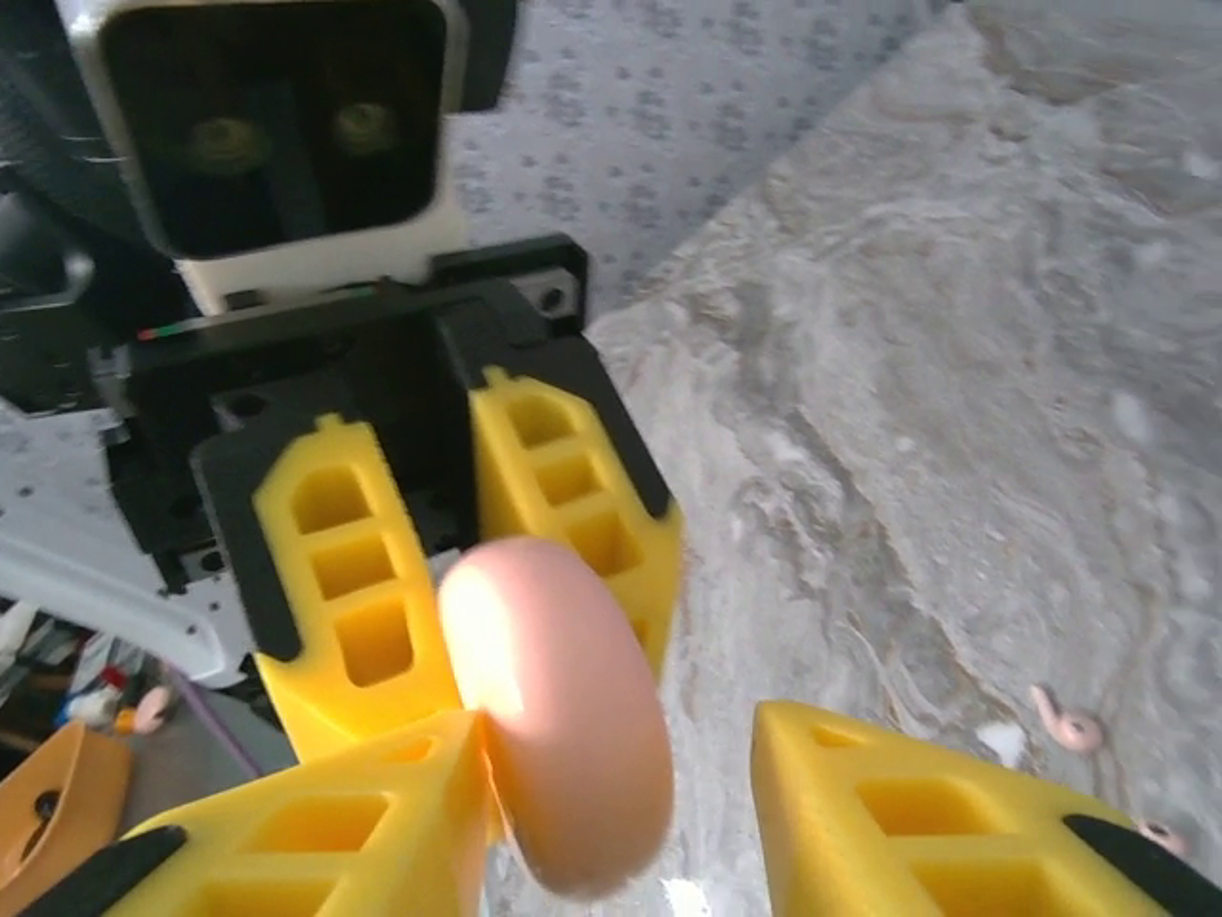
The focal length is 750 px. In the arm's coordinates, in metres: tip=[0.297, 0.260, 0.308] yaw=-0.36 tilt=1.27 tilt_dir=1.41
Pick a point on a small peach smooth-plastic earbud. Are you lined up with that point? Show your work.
Small peach smooth-plastic earbud: at (1075, 730)
Going straight down, the gripper lands at: (621, 741)
Offset right in the image: about 0.046 m
Offset up in the image: about 0.093 m
Image right, in the arm's axes = (cos(yaw), sin(yaw)) = (cos(-0.36), sin(-0.36)) = (0.936, -0.352)
Image up, in the arm's axes = (-sin(yaw), cos(yaw)) = (0.352, 0.936)
Move = offset right * image right + offset up * image up = 0.046 * (0.936, -0.352) + 0.093 * (0.352, 0.936) = (0.076, 0.071) m
New position = tip + move = (0.297, 0.260) + (0.076, 0.071) = (0.373, 0.331) m
Distance to move = sqrt(0.076^2 + 0.071^2) = 0.104 m
Lined up (within 0.02 m)? 0.104 >= 0.02, so no
